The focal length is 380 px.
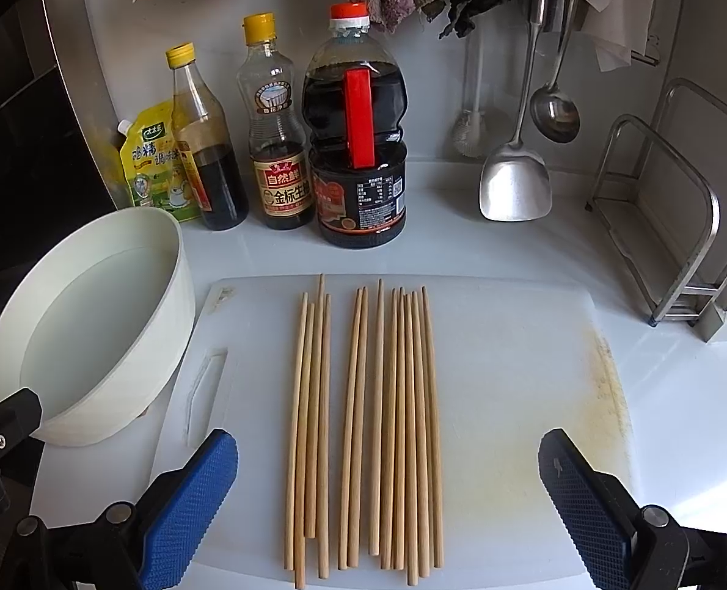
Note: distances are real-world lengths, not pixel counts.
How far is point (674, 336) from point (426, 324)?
288 millimetres

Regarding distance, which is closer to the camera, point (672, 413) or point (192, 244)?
point (672, 413)

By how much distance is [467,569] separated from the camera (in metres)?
0.188

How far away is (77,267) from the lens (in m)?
0.397

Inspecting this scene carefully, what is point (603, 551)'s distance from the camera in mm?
55

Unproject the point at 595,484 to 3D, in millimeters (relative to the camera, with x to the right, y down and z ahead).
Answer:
(54, 43, 68)

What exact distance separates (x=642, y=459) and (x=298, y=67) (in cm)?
52.7

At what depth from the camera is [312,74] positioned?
0.983ft

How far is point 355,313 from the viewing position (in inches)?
12.92

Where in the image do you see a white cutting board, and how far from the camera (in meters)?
(509, 386), 0.276 meters

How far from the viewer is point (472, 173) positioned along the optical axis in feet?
1.552

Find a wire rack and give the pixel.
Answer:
(686,209)

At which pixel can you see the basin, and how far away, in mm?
(93,331), 335 mm

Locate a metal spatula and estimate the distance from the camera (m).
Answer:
(515, 178), 0.397 m

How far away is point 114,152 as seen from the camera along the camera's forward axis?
41.8cm

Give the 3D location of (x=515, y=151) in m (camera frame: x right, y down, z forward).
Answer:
(0.171, -0.171, 0.388)

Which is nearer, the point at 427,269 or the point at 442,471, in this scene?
the point at 442,471

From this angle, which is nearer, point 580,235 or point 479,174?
point 580,235

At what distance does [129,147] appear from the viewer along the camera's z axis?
0.432 m

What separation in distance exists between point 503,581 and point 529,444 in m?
0.105

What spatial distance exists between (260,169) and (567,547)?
45.0 centimetres
